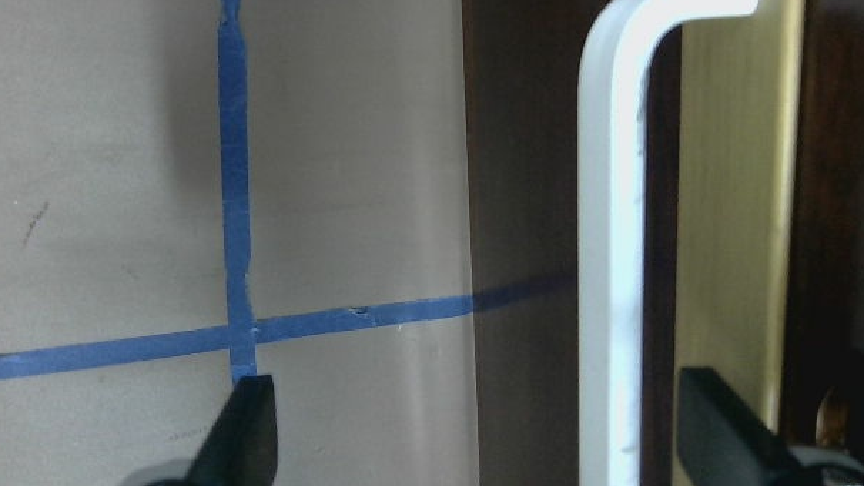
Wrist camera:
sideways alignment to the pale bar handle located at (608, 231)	right: 24 mm
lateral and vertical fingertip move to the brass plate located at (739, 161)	right: 52 mm and up: 58 mm
